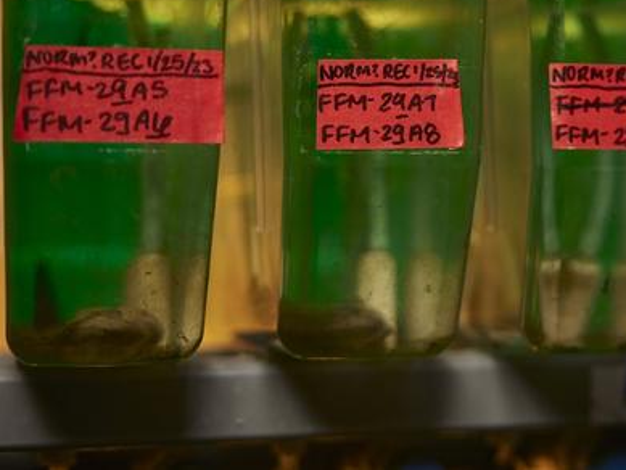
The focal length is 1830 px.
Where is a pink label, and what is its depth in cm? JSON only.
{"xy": [119, 95], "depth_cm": 49.6}
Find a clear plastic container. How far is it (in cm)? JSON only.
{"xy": [108, 74], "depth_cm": 49.6}
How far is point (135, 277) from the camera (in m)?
0.50
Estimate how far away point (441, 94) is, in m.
0.52
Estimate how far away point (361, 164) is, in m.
0.51
